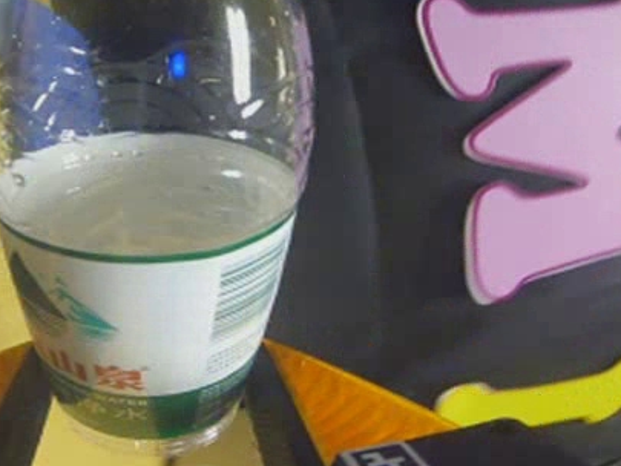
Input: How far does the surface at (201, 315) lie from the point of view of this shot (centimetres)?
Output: About 9.3 centimetres from the camera.
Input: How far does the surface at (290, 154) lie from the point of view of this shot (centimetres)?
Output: About 9.0 centimetres from the camera.
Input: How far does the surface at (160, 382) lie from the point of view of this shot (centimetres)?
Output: About 10.3 centimetres from the camera.
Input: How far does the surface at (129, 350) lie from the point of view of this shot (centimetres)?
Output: About 9.3 centimetres from the camera.
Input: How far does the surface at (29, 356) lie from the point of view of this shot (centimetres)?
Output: About 12.3 centimetres from the camera.
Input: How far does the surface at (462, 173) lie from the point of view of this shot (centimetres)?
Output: About 46.9 centimetres from the camera.
